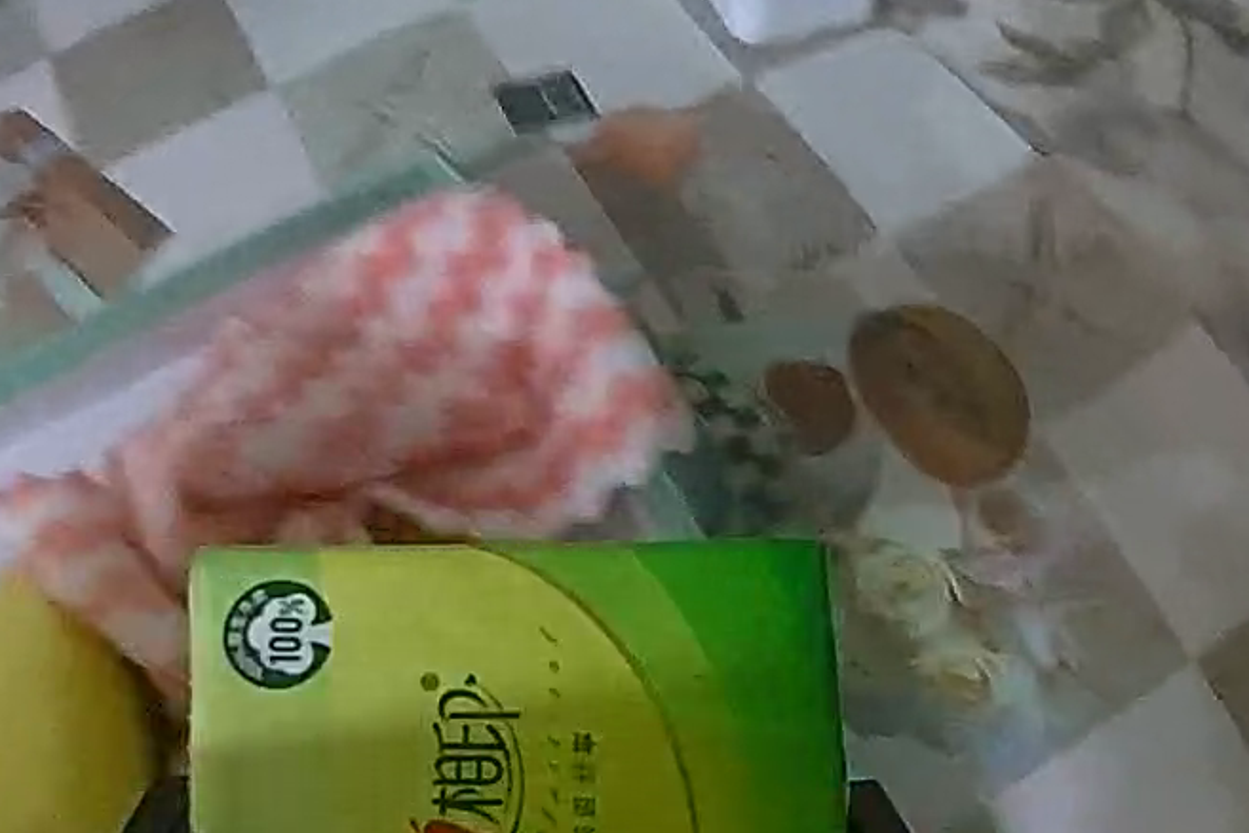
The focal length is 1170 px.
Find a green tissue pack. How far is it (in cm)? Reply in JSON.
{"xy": [476, 782], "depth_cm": 10.5}
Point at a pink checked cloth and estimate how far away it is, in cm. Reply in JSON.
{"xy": [443, 371], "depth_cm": 25.0}
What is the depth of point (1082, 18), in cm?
32.0
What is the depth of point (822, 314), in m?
0.281
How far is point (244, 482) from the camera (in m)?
0.217
